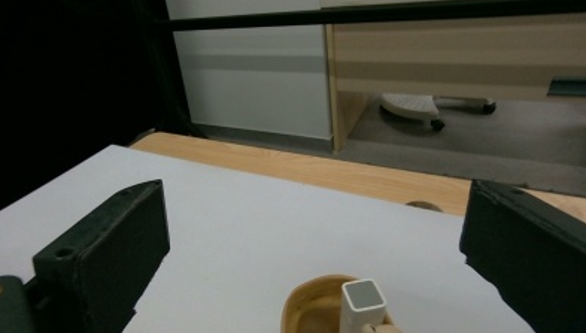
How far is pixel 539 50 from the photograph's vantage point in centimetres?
106.7

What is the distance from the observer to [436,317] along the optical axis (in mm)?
259

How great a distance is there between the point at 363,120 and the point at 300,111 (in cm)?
49.0

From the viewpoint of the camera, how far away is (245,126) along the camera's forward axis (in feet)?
5.821

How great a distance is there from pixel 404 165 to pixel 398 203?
3.884 ft

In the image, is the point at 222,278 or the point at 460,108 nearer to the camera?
the point at 222,278

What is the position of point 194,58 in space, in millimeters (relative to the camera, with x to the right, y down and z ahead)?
(-513, -560, 1680)

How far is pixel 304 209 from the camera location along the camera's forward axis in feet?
1.270

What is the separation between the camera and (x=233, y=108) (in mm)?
1742

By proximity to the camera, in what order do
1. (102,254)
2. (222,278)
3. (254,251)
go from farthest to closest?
(254,251)
(222,278)
(102,254)

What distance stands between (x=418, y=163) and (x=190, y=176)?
124.2 cm

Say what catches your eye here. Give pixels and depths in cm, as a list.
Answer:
- white tube [364, 305]: 17.8 cm

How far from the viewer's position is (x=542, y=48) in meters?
1.062

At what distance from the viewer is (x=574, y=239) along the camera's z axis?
0.211ft

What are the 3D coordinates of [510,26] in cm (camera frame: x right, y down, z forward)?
(70.5, -45.5, 106.3)

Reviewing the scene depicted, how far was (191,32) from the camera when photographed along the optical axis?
1606mm

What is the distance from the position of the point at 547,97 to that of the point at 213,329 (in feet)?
4.365

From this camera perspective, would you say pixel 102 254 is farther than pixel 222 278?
No
